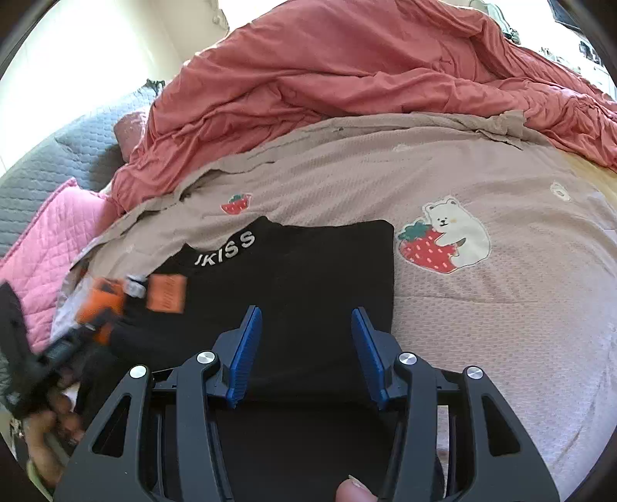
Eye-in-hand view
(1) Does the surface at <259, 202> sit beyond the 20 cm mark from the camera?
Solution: Yes
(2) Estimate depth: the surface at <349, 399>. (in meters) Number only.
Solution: 0.132
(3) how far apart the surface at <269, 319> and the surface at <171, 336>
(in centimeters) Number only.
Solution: 11.5
